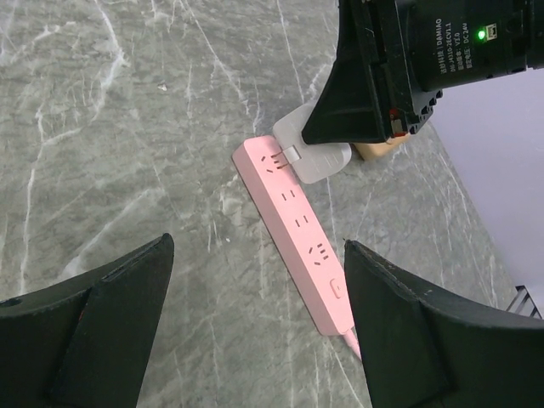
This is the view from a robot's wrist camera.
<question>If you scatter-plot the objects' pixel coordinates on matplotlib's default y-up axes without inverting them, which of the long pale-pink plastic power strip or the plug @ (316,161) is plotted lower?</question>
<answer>The plug</answer>
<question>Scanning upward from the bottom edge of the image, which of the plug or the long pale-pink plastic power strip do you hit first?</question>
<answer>The long pale-pink plastic power strip</answer>
